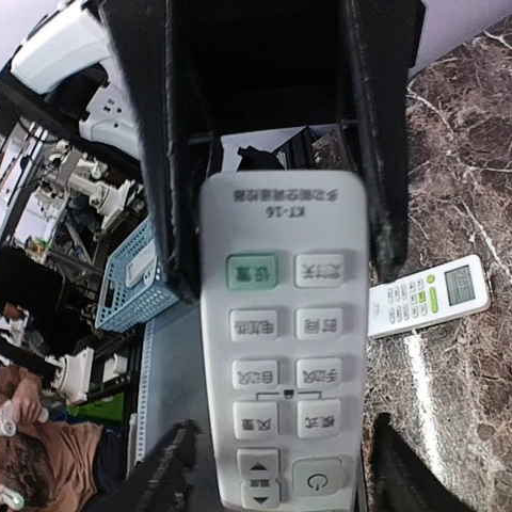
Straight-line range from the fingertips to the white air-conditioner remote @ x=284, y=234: 6.1 cm.
